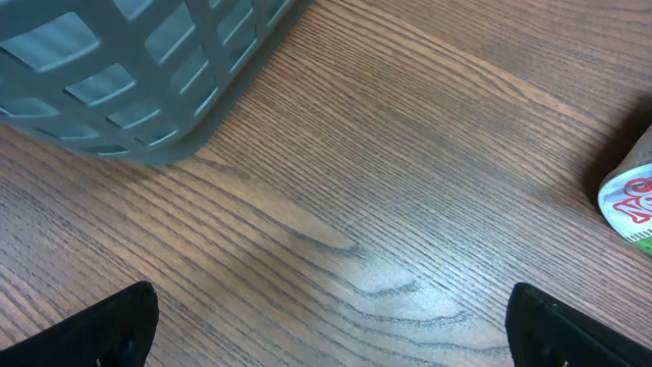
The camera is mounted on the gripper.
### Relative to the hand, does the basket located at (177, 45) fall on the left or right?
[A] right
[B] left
[B]

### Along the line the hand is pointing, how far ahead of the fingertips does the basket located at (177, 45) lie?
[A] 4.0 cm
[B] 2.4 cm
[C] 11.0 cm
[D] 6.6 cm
[D]

